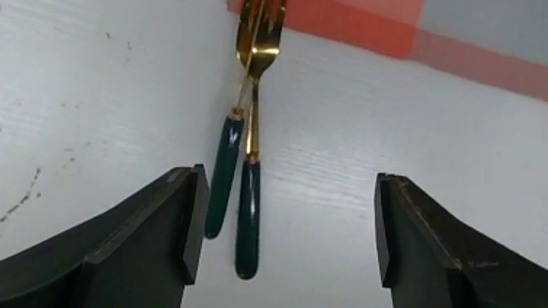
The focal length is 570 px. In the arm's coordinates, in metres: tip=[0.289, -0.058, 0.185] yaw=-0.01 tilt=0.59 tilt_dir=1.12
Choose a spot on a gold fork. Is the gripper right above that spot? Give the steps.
Gold fork: at (255, 80)
Where the gripper would land: (212, 42)
Error right in the image ≈ 0.022 m
Error up in the image ≈ -0.023 m
Image right, in the arm's axes = (cos(yaw), sin(yaw)) = (cos(-0.01), sin(-0.01)) = (1.000, -0.010)
Image up, in the arm's axes = (-sin(yaw), cos(yaw)) = (0.010, 1.000)
Move = error right × image right + error up × image up = 0.022 × (1.000, -0.010) + (-0.023) × (0.010, 1.000) = (0.022, -0.023) m
Target = tip + move = (0.289, -0.058) + (0.022, -0.023) = (0.311, -0.081) m
Length of the move = √(0.022² + (-0.023)²) = 0.032 m
Lined up (within 0.02 m)? 0.032 ≥ 0.02, so no
